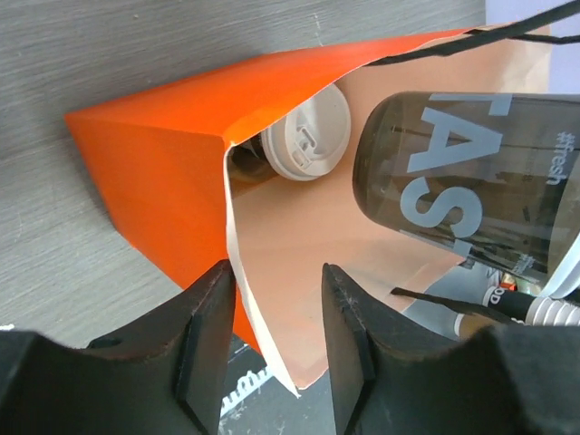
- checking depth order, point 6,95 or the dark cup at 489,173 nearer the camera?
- the dark cup at 489,173
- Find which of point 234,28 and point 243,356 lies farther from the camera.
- point 243,356
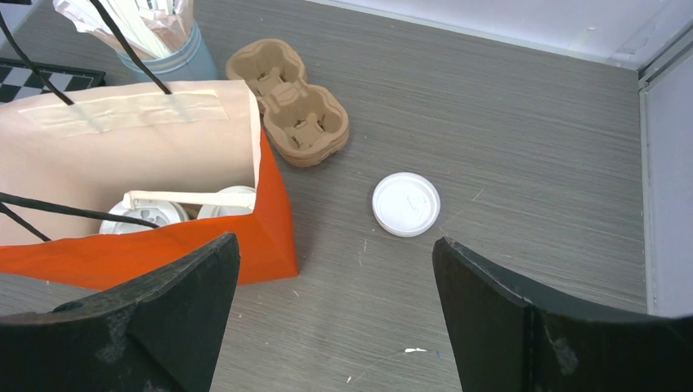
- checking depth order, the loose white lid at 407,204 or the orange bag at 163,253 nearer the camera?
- the orange bag
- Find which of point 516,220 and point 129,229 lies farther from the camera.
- point 516,220
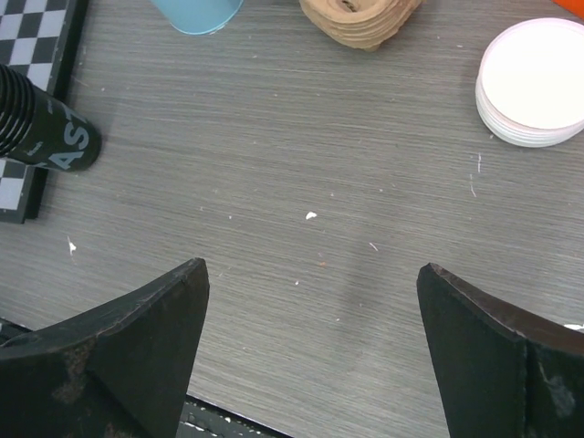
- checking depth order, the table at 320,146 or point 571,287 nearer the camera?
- point 571,287
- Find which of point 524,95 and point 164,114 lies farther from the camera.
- point 164,114
